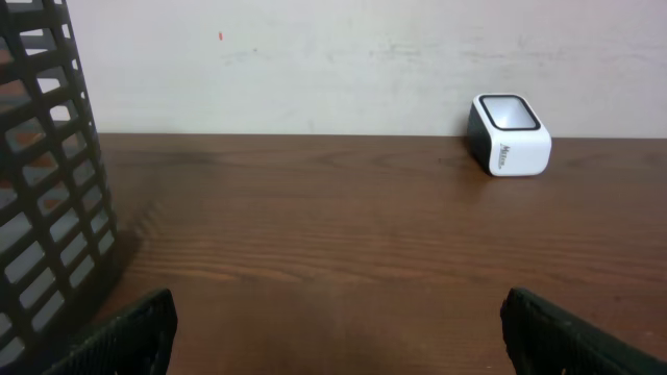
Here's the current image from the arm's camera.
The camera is 248 mm above the table.
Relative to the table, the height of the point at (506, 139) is 58 mm.
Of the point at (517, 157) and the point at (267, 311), the point at (517, 157) is higher.
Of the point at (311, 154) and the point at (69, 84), the point at (69, 84) is higher.
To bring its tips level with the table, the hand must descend 169 mm.
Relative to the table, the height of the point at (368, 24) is 186 mm.
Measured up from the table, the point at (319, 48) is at 151 mm.
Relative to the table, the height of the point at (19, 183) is 145 mm.
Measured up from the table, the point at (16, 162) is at 157 mm.
